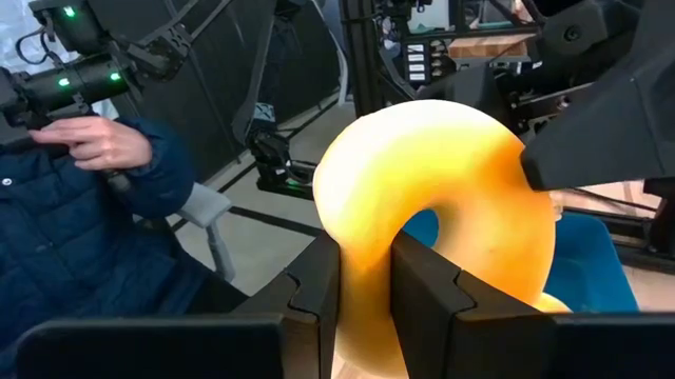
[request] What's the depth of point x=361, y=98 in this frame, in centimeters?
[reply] In camera coordinates, point x=361, y=98 has a depth of 47.2 cm.
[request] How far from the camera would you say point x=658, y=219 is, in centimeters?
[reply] The z-distance from the camera to point x=658, y=219 is 37.9 cm.
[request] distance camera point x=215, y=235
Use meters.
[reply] Along the camera's viewing axis, point x=215, y=235 is 0.915 m out.
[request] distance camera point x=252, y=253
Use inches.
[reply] The distance between the lens and point x=252, y=253 is 73.0 in.
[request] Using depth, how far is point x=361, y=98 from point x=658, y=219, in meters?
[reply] The vector from point x=361, y=98 to point x=658, y=219 has a length of 0.373 m.
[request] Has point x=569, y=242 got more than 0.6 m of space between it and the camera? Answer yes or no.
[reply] no
